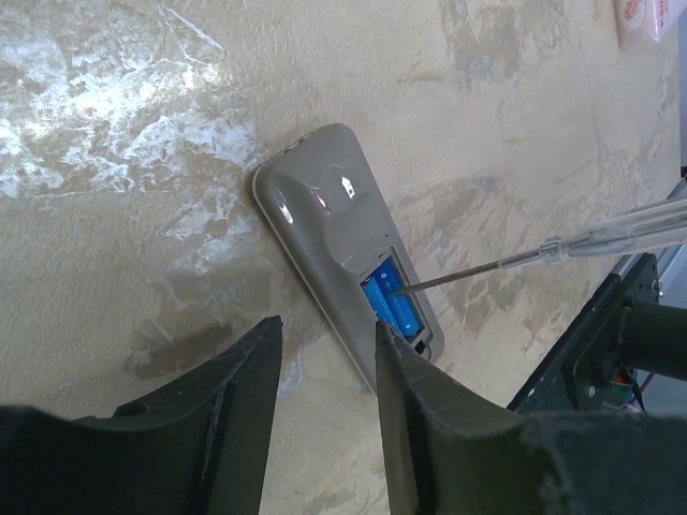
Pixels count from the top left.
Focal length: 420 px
The left/right displacement of the pink plastic packet relative to the tool tip is 10 in to the right.
To grasp the thin grey screwdriver, the jaws have to slide right.
The approach depth from the fingertips to the pink plastic packet is about 11 in.
